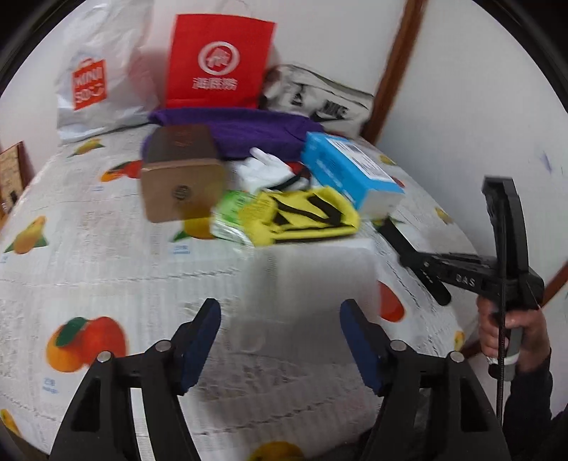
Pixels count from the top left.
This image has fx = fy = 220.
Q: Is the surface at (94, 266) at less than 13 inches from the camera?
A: yes
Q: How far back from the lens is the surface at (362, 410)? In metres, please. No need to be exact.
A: 0.12
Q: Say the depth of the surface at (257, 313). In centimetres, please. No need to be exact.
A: 16
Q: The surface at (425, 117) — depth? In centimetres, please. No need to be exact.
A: 53
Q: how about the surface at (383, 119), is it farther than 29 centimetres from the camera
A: yes
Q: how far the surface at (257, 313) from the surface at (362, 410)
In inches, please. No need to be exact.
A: 4
